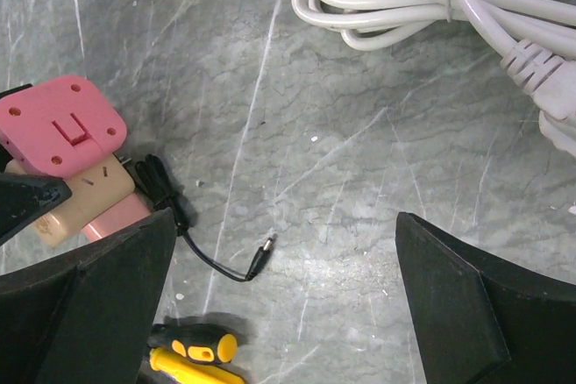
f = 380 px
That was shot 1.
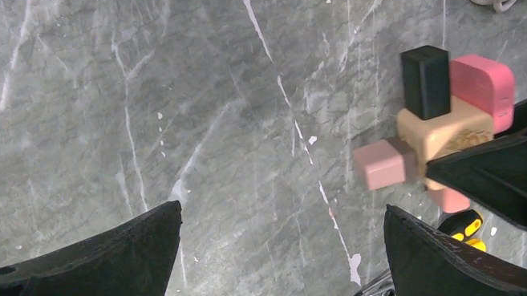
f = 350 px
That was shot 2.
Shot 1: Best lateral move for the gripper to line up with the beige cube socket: left.
